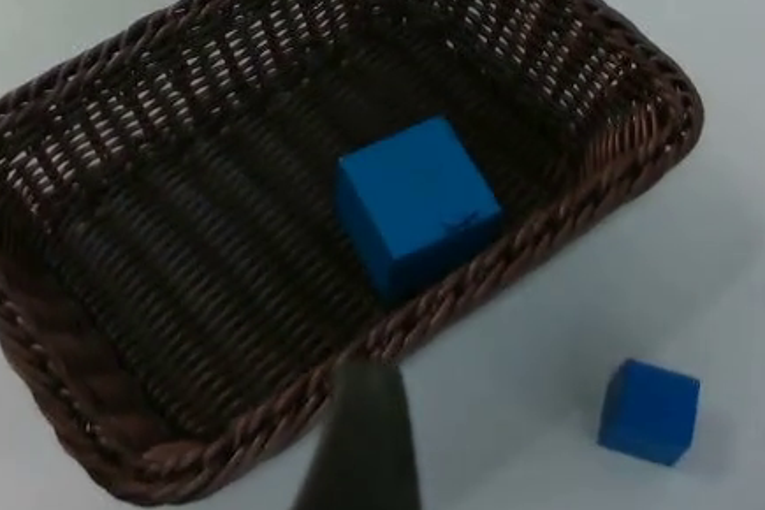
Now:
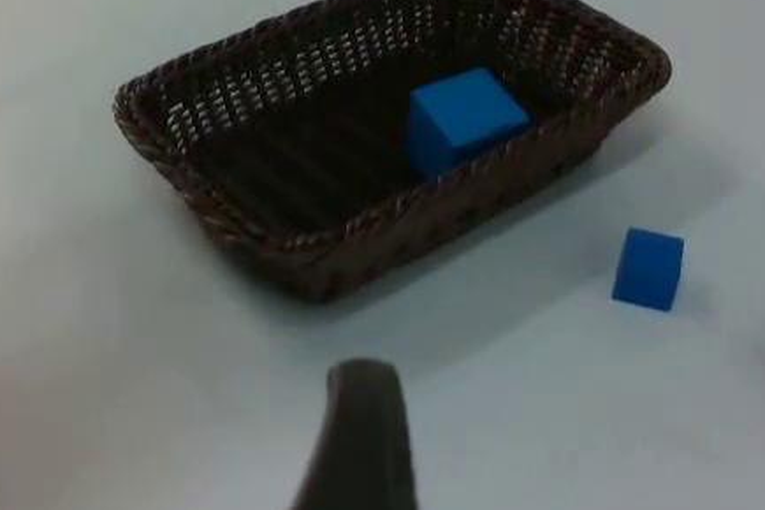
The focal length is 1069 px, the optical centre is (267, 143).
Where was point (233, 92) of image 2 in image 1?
[98, 123]
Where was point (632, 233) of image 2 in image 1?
[630, 365]
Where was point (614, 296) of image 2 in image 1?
[601, 441]
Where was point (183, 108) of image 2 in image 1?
[28, 156]
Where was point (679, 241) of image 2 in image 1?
[694, 382]
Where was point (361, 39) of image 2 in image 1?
[279, 24]
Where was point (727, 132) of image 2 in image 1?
[761, 149]
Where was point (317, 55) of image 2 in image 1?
[217, 56]
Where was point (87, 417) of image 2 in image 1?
out of view
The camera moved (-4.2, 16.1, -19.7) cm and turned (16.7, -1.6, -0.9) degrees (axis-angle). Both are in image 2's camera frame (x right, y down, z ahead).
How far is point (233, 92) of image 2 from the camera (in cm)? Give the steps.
Same point in image 1: (98, 123)
Lens distortion: small
Without the rotation = (98, 123) rotated by (-16.7, 1.6, 0.9) degrees = (121, 439)
Parallax in y = 439 - 92 = 347 px
Pixels from centre = 439 - 143 = 296 px
Depth = (focal length · move down - pixels from centre · move ahead) / parallax = (1069 · 16.1 - 296 · (-19.7)) / 347 = (17210.9 - (-5831.2)) / 347 = 23042.1 / 347 = 66.4 cm
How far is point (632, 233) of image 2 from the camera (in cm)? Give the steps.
Same point in image 1: (630, 365)
Lens distortion: small
Without the rotation = (630, 365) rotated by (-16.7, 1.6, 0.9) degrees = (701, 733)
Parallax in y = 733 - 233 = 500 px
Pixels from centre = 733 - 143 = 590 px
Depth = (focal length · move down - pixels from centre · move ahead) / parallax = (1069 · 16.1 - 590 · (-19.7)) / 500 = (17210.9 - (-11623)) / 500 = 28833.9 / 500 = 57.7 cm
